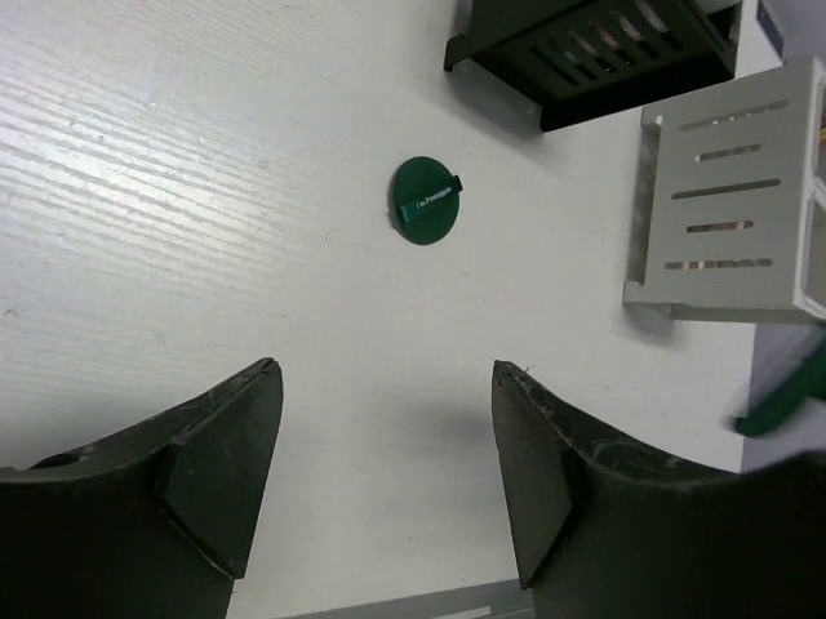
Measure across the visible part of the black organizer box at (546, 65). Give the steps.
Physical span ≈ 16.1 cm
Edge pixels: (444, 65), (733, 65)
Span in pixels = 733 − 444 = 289 px
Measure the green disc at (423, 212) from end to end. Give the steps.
Physical span ≈ 5.3 cm
Edge pixels: (419, 244), (431, 158)
Span in pixels = √((431 − 419)² + (244 − 158)²) = 87 px
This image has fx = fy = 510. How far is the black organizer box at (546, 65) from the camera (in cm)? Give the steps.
Depth = focal length × physical span / span in pixels = 510 × 16.1 / 289 = 28.4 cm
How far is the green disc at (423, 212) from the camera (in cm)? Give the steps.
Depth = focal length × physical span / span in pixels = 510 × 5.3 / 87 = 31.1 cm
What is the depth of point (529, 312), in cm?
37.7
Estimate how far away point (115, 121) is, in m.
0.209
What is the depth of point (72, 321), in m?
0.202
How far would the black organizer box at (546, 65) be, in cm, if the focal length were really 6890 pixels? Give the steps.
Depth = focal length × physical span / span in pixels = 6890 × 16.1 / 289 = 383.8 cm
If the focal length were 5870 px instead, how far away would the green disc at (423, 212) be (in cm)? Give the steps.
Depth = focal length × physical span / span in pixels = 5870 × 5.3 / 87 = 357.6 cm
